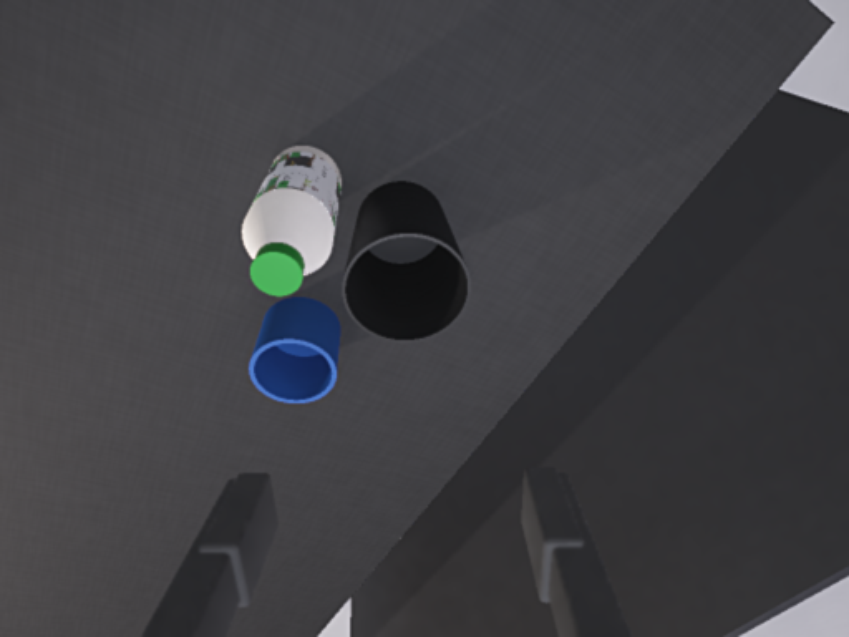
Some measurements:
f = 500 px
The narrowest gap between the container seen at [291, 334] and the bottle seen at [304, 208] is 9 centimetres.
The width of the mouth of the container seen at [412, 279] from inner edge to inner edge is 9 centimetres.
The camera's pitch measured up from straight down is 36°.
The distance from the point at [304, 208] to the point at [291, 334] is 15 centimetres.
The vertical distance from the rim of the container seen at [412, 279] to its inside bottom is 11 centimetres.
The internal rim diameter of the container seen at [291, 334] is 7 centimetres.
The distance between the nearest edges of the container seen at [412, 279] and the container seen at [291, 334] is 7 centimetres.
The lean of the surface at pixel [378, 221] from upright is 3°.
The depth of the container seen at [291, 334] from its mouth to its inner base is 6 centimetres.
